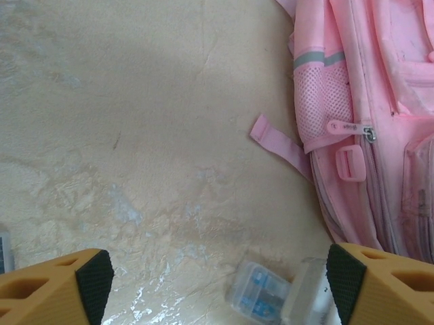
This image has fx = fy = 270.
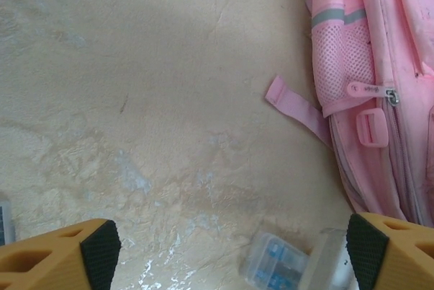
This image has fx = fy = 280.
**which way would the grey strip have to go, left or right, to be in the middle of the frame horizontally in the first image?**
left

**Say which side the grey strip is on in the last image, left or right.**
right

